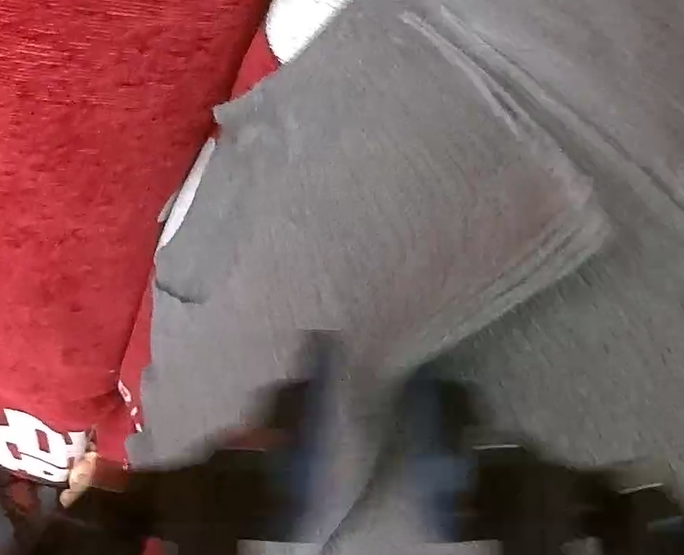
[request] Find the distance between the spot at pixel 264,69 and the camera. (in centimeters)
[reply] The spot at pixel 264,69 sits about 19.5 centimeters away.
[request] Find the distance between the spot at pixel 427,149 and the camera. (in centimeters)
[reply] Estimated at 12.3 centimeters.
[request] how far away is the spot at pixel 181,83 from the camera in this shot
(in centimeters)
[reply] About 20.0 centimeters from the camera.
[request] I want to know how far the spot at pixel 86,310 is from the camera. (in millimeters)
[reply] The depth is 323 millimeters.
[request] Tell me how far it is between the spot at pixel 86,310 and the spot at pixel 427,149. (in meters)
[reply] 0.298 meters or so.
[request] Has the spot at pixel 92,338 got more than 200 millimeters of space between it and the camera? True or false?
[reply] True.
